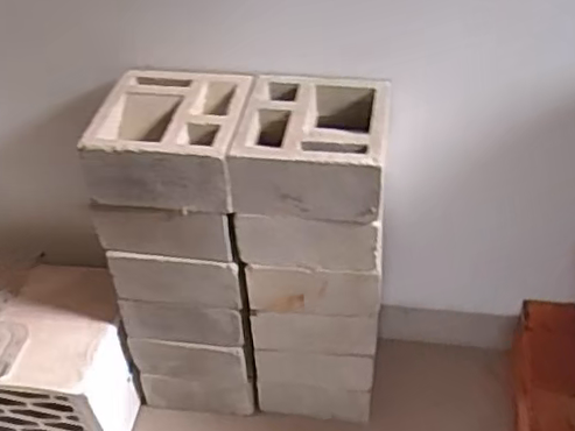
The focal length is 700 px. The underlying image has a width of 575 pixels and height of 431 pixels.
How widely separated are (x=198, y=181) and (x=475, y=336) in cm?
65.6

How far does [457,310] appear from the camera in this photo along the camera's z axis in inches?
50.64

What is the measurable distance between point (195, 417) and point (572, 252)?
71.0cm

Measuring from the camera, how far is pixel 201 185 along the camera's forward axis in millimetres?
904

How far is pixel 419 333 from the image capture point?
4.303 feet

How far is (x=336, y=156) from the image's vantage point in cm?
85.7

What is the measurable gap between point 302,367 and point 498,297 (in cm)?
38.9

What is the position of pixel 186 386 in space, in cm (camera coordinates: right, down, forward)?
(-17.3, 29.2, 119.9)

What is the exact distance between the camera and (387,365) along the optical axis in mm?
1294

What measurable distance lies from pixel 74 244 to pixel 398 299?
0.598 metres

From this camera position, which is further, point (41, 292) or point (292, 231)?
point (41, 292)

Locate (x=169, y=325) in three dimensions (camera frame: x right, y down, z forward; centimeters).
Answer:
(-18.4, 17.3, 109.9)

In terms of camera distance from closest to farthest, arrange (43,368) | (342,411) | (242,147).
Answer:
1. (242,147)
2. (43,368)
3. (342,411)

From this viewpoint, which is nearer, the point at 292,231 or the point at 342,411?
the point at 292,231

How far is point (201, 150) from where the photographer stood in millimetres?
881

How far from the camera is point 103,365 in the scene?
1.127 metres

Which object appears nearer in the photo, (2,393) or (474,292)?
(2,393)

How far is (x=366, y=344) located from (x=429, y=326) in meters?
0.271

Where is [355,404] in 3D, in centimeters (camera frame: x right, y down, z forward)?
(11.5, 32.1, 117.8)

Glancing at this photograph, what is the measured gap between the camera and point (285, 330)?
1078mm

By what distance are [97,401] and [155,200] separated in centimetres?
37.3

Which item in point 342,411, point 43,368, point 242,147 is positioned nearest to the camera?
point 242,147

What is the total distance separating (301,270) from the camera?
98.3cm
